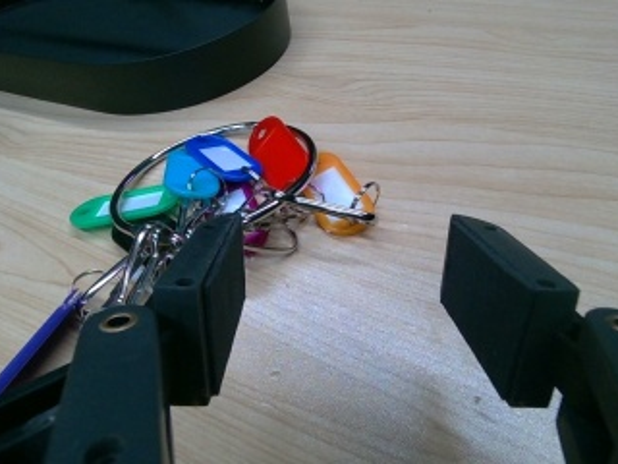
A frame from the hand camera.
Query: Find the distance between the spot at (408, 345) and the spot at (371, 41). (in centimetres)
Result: 19.7 centimetres.
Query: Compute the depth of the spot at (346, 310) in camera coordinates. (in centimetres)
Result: 13.8 centimetres.
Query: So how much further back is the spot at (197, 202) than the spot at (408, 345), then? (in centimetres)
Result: 3.3 centimetres.
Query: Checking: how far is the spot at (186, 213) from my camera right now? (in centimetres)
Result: 15.6 centimetres.
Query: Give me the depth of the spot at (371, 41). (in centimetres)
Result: 25.5 centimetres.
